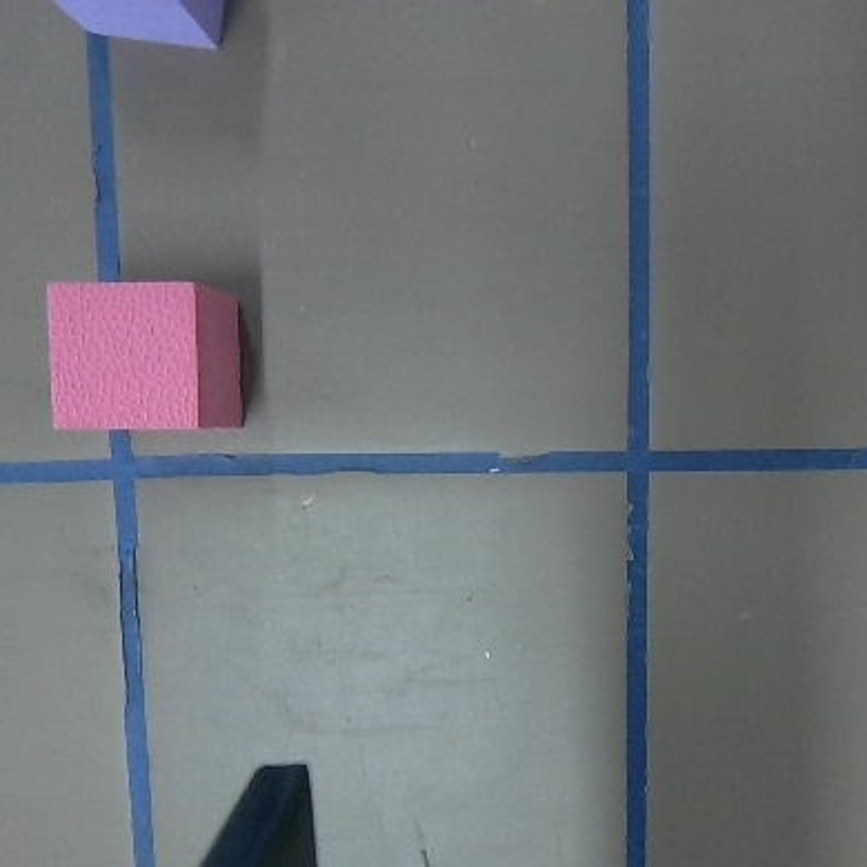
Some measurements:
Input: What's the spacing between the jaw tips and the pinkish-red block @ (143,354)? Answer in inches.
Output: 13.1
